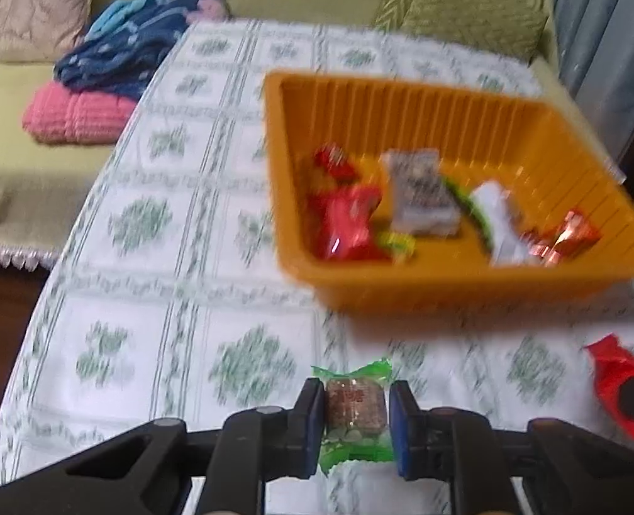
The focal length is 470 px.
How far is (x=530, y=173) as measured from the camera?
40.6cm

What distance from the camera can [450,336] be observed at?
0.921 feet

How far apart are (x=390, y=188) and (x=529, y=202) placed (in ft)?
0.452

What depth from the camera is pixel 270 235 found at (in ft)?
1.053

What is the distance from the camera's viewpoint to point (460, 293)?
0.273m

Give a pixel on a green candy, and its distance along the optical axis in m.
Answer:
(355, 419), 0.139 m

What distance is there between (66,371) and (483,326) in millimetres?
258

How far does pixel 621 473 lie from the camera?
0.214 feet

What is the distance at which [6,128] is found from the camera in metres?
0.940

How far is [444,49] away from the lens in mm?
590

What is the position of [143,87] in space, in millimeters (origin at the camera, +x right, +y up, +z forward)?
(-357, 347, 868)

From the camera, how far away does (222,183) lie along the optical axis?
1.150 ft

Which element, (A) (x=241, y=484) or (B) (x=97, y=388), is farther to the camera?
(B) (x=97, y=388)

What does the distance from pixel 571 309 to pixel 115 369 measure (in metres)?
0.310

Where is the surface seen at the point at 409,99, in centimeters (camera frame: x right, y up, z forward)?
(7.4, 13.2, 36.8)

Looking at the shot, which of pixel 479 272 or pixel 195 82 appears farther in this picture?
pixel 195 82

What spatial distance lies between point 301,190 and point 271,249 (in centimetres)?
5.5

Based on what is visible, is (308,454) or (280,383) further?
(280,383)
